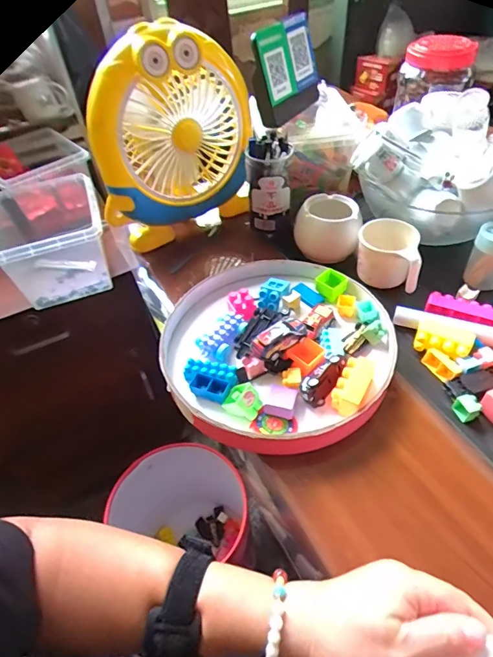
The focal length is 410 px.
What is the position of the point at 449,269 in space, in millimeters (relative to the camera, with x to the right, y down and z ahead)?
(310, -90, 632)

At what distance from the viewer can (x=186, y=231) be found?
0.67 m

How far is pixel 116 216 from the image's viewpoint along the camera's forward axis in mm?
580

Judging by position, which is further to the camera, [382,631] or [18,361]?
[18,361]

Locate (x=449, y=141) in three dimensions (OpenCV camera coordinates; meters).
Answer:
(0.307, -0.281, 0.624)

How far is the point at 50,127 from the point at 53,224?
173 millimetres

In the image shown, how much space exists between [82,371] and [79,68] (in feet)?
2.00

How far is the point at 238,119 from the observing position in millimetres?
602

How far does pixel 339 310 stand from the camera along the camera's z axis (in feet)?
1.65

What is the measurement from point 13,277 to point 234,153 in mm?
417

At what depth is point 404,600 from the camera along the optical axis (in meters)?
0.25

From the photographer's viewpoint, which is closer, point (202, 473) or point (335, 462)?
point (335, 462)

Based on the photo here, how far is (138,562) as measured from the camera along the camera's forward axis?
0.28 metres

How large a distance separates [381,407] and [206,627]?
262 millimetres

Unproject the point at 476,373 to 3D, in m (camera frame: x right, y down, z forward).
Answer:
(0.251, 0.049, 0.453)

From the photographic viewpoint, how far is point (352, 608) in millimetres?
252

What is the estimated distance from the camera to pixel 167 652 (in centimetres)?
26.1

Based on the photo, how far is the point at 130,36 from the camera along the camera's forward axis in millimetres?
500

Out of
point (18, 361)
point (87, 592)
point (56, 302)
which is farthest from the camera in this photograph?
point (18, 361)

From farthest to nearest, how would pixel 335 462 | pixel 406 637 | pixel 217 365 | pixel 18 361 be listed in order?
pixel 18 361 > pixel 217 365 > pixel 335 462 > pixel 406 637

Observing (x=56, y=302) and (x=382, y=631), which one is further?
(x=56, y=302)

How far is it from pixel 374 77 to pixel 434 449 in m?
1.34

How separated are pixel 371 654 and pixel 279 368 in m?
0.26
